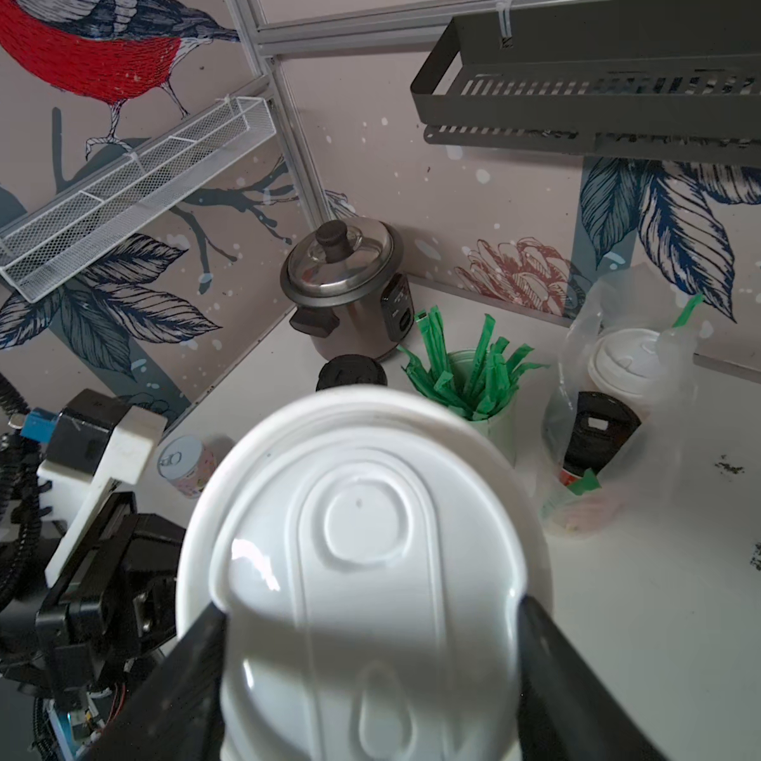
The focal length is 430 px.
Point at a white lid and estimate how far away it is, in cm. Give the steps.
Position in the image: (364, 540)
Opposite edges: (178, 573), (547, 573)
Apparent size = 547 - 178 = 369 px
Actual size ≈ 8.0 cm
Depth = focal length × actual size / apparent size = 430 × 8.0 / 369 = 9.3 cm
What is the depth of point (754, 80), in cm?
37.7
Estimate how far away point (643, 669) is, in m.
0.424
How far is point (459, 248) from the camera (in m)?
0.810
